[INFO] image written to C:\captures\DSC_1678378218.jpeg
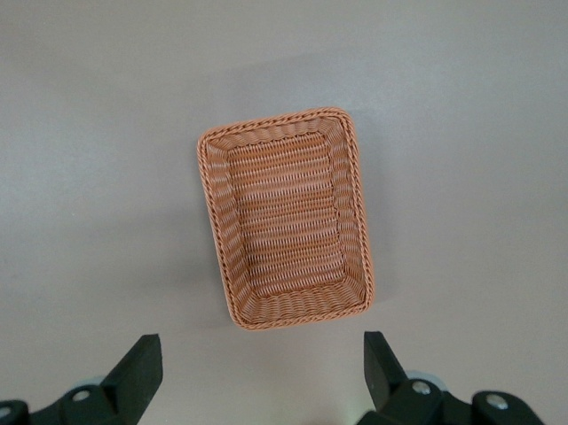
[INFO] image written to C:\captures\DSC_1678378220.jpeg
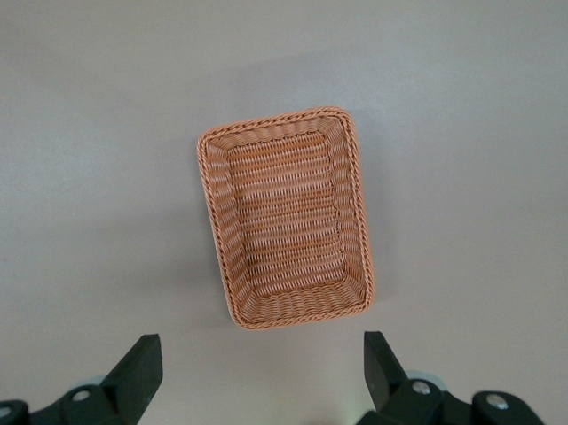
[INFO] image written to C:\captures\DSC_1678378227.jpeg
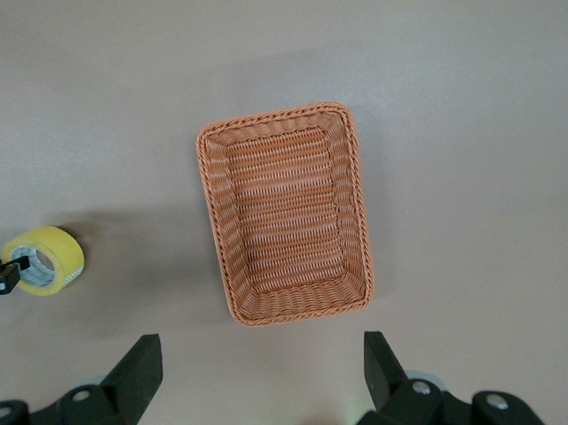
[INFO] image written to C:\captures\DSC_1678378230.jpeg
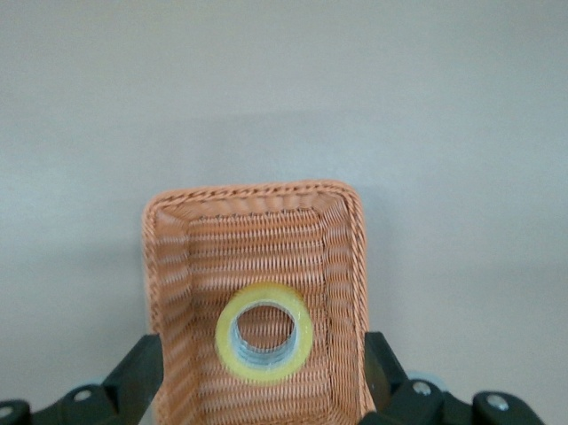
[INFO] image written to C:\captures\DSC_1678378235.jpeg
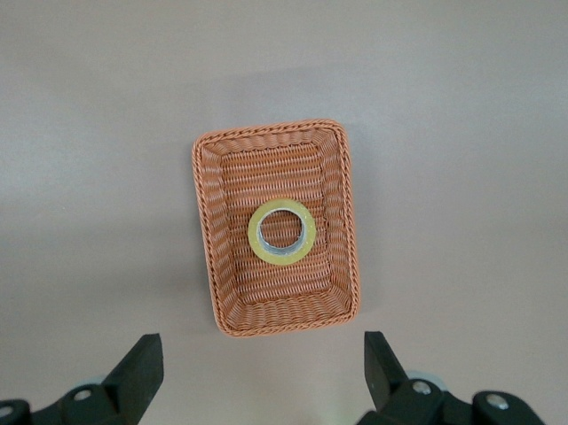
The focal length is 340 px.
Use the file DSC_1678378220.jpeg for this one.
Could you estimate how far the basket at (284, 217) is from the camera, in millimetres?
About 604mm from the camera.
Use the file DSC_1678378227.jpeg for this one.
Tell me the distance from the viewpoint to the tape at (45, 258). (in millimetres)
576mm, roughly.
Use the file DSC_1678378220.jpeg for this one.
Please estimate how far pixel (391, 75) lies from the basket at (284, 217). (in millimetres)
That's roughly 296mm.
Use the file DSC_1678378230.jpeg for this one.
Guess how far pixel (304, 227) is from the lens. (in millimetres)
Roughly 436mm.
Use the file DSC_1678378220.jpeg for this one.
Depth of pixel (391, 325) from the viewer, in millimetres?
Depth: 639mm.
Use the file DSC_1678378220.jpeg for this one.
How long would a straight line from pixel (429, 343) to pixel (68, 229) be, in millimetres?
About 702mm.
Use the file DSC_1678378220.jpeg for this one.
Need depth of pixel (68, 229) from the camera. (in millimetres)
619mm from the camera.
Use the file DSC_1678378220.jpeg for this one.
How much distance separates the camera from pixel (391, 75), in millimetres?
I'd say 562mm.
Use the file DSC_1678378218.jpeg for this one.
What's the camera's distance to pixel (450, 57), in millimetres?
555mm or so.
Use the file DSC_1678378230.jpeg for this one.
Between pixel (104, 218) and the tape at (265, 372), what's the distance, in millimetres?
Roughly 275mm.
